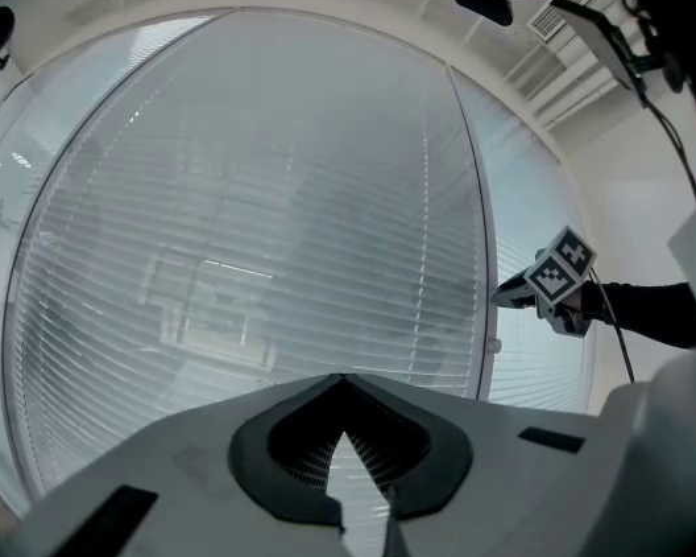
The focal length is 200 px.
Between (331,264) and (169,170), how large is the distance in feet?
1.022

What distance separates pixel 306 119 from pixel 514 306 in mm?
543

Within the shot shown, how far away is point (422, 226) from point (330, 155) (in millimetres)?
213

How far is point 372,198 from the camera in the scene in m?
0.330

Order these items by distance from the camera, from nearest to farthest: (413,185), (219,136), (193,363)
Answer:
(193,363) < (219,136) < (413,185)

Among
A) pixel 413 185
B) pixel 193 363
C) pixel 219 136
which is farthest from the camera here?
pixel 413 185

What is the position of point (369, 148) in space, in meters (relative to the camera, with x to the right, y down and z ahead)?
(0.046, -0.260, 0.356)

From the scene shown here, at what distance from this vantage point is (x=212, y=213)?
9.55 inches

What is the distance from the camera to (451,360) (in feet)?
1.071

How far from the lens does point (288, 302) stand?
0.256 metres

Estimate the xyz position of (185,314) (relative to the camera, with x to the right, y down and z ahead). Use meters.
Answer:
(-0.210, 0.048, 0.210)

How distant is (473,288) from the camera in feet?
1.226

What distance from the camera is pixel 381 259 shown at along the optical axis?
1.025 feet

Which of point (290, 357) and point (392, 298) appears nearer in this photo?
point (290, 357)

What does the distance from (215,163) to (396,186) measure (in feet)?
1.051

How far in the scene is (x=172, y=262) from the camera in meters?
0.214

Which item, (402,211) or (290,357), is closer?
(290,357)

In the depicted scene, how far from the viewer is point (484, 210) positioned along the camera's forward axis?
1.416ft

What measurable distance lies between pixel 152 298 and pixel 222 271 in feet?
0.355

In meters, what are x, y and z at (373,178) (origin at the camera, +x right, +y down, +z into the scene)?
(0.048, -0.182, 0.341)

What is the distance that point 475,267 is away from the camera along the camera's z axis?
1.268 ft

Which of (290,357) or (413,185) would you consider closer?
(290,357)

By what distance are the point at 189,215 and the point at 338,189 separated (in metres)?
0.234
